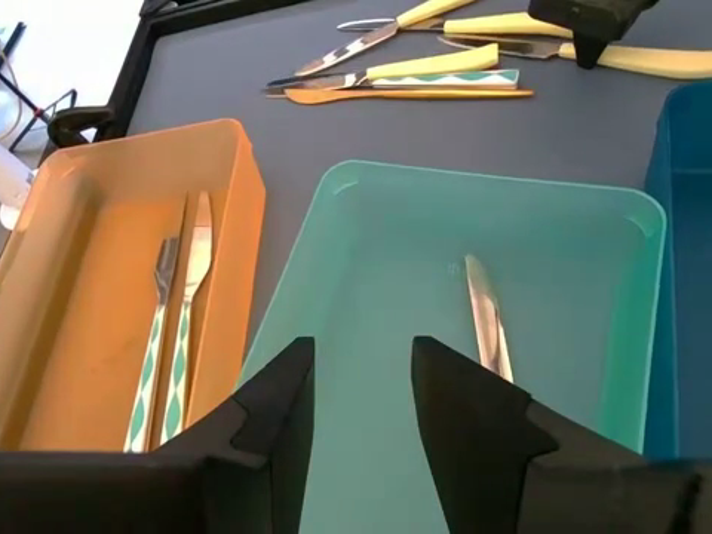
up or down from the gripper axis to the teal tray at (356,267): down
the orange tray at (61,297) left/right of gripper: left
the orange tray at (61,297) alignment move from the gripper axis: 22.5 centimeters to the left / 10.1 centimeters down
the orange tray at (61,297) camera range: 40.1 centimeters
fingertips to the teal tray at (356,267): 23.2 centimeters
